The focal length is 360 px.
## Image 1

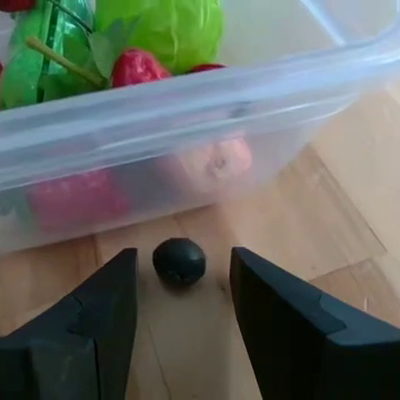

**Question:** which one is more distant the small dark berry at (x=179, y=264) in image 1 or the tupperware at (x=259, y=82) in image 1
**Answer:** small dark berry

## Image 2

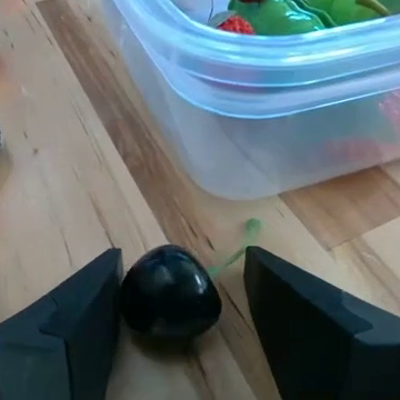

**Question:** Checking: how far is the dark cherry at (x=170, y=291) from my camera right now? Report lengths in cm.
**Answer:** 8.9

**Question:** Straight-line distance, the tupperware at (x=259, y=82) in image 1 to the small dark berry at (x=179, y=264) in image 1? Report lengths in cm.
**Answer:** 5.6

